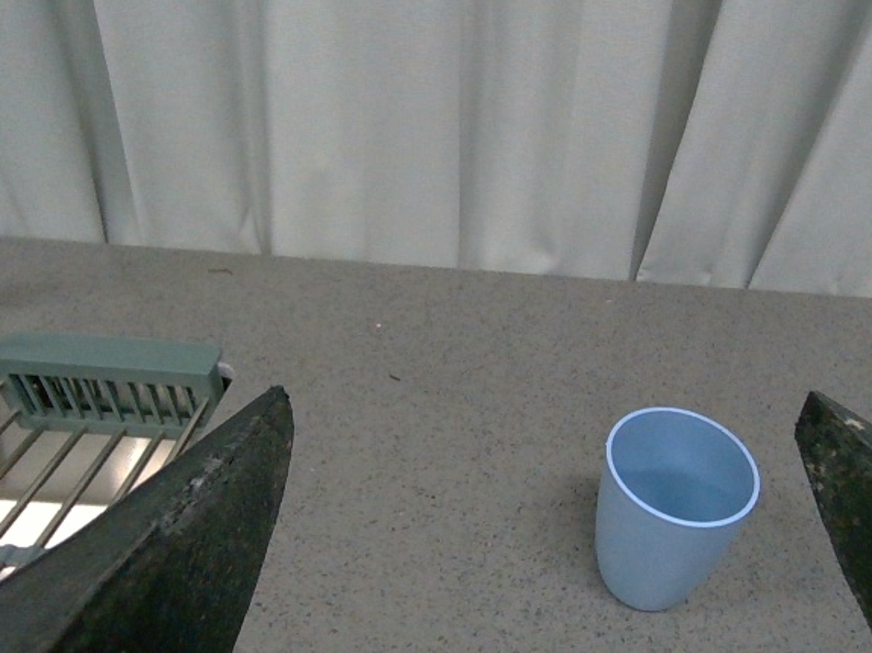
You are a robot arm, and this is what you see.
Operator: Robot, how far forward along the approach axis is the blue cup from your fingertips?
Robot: Along the gripper's pointing direction, the blue cup lies ahead of the fingertips by 0.182 metres.
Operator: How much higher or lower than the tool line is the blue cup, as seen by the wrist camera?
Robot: In the end effector's frame, the blue cup's up/down displacement from the approach line is 0.208 metres down.
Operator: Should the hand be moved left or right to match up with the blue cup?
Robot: The blue cup lies to the gripper's right.
